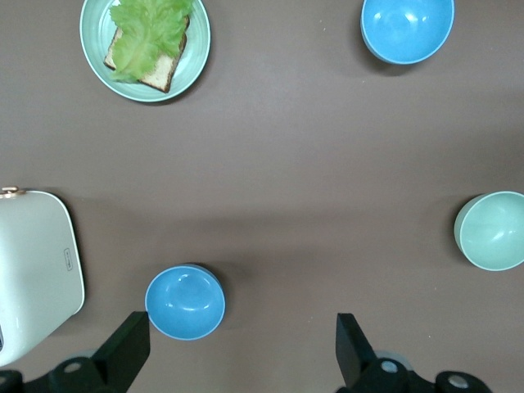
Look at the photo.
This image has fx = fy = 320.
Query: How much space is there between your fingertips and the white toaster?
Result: 17.4 inches
